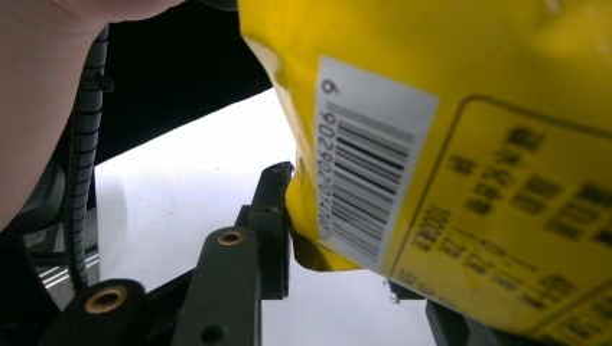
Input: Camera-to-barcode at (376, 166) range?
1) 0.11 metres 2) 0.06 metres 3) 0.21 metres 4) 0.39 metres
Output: 2
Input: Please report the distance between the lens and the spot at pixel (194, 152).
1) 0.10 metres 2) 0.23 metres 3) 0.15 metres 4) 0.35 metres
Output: 4
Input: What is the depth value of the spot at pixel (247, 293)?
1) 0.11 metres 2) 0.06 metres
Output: 2
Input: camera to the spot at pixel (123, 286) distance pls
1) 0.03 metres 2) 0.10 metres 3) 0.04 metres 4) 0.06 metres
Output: 4
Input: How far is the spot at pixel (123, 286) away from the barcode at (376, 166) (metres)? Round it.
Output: 0.06 metres
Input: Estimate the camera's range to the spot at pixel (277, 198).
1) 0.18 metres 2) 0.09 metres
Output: 2
